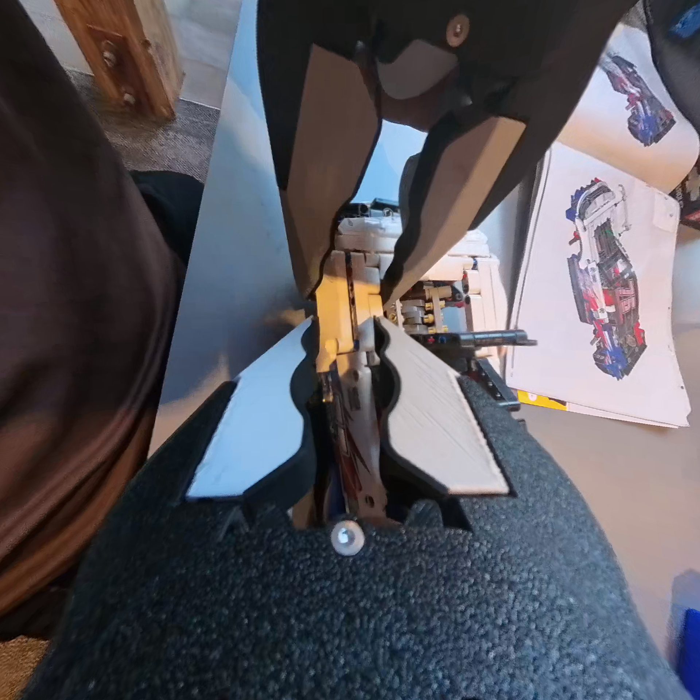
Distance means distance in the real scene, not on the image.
### Give an estimate of the distance between the spot at pixel column 216, row 417 and the spot at pixel column 332, row 315.
8.8 cm

### What's the straight distance from the spot at pixel column 27, row 617 over to the spot at pixel column 168, row 294?
24.7 cm

### Taking the spot at pixel column 216, row 417 as the closer one, how much farther is the spot at pixel column 168, row 294?
13.0 cm

### Tell me how far into the scene the spot at pixel column 511, row 456 sits, measured from the camera.
7.1 cm

### what is distance of the spot at pixel column 332, row 315 to the camera
15.6 cm

### how far is it the spot at pixel column 571, row 330 to the spot at pixel column 401, row 25
28.5 cm

### is the camera less than 4 cm away from the spot at pixel column 401, row 25
no

